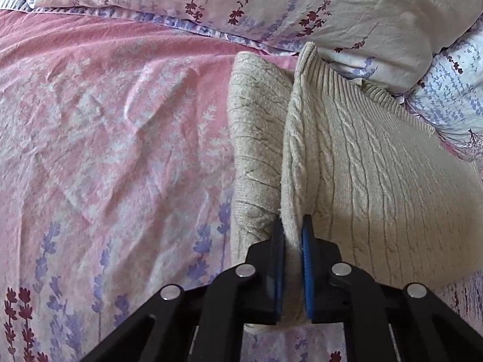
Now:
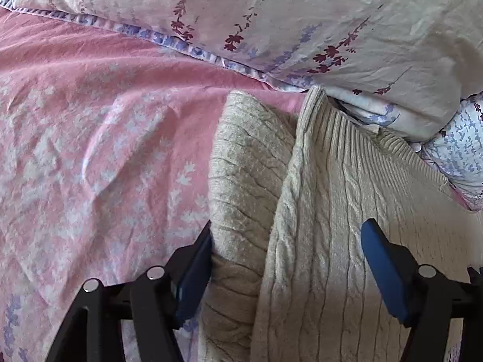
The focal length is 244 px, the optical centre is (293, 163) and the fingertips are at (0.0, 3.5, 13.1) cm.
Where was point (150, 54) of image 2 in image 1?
[166, 34]
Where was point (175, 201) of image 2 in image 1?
[203, 131]
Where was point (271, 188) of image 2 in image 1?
[278, 116]
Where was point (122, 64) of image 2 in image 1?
[146, 40]
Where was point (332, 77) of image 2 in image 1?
[316, 38]
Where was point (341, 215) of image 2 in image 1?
[341, 148]
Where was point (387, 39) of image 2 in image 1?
[355, 1]
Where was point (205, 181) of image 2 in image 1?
[225, 116]
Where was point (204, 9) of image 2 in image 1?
out of view
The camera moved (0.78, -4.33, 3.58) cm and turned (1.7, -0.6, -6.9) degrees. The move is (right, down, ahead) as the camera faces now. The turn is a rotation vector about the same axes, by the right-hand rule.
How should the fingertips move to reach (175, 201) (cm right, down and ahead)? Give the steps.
In image 1: (203, 131)
Lens distortion: too large to triangulate
Depth ≈ 11.6 cm
Right of the camera ≈ -6.2 cm
Down from the camera ≈ 2.0 cm
From the fingertips = (right, down, depth) - fingertips = (-6.2, 2.0, 11.6) - (0.0, 3.5, 13.1) = (-6.2, -1.5, -1.5) cm
If I closed now, would that point be between the fingertips? no
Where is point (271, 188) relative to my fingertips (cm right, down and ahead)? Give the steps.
In image 1: (278, 116)
Lens distortion: small
Corrected for the turn = (278, 116) rotated by (-1.7, 0.6, 6.9) degrees = (286, 122)
Parallax in y = 122 - 188 = -66 px
Pixels from centre = 122 - 163 = -41 px
Depth = (focal length × move down - pixels from centre × move ahead) / parallax = (244 × (-4.33) - (-41) × 3.58) / (-66) = (-1056.52 - (-146.78)) / (-66) = -909.74 / (-66) = 13.8 cm
Right of the camera = (x - centre x) × depth / focal length = (271 - 293) × 13.8 / 244 = -1.2 cm
Down from the camera = (y - centre y) × depth / focal length = (188 - 163) × 13.8 / 244 = 1.4 cm
From the fingertips = (right, down, depth) - fingertips = (-1.2, 1.4, 13.8) - (0.0, 3.5, 13.1) = (-1.2, -2.1, 0.7) cm
If I closed now, would that point be between the fingertips? maybe
